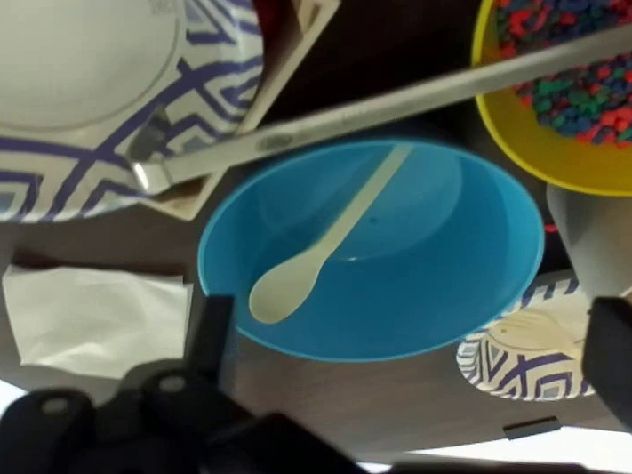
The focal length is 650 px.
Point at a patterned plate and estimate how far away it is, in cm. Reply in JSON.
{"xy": [10, 36], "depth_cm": 25.0}
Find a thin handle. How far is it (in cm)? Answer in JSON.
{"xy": [456, 87], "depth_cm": 24.6}
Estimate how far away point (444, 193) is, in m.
0.38
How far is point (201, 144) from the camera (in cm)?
28.0
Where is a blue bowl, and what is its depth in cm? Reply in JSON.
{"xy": [433, 265], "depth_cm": 39.7}
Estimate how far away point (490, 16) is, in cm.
25.3
